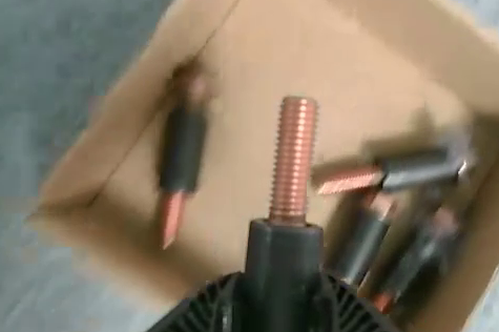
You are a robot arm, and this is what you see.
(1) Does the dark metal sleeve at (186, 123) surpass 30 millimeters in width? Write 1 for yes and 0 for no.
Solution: 0
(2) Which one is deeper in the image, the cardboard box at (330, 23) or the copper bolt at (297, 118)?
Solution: the cardboard box
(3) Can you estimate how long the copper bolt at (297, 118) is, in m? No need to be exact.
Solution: 0.03 meters
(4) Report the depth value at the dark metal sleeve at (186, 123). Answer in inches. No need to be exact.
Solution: 8 inches
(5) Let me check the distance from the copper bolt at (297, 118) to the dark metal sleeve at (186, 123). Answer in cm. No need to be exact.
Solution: 10 centimeters
